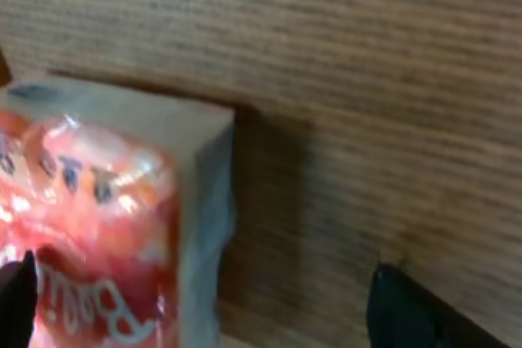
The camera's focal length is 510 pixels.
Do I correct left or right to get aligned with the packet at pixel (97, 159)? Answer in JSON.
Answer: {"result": "left"}
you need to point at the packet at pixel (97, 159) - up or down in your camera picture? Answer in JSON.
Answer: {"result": "up"}
